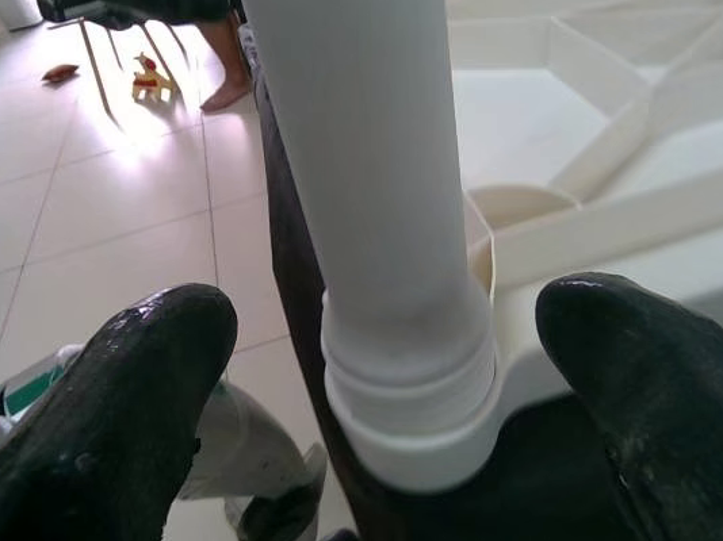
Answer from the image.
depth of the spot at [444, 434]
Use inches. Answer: 6.4 inches
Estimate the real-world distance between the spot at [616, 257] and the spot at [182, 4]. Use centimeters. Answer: 18.9 centimeters
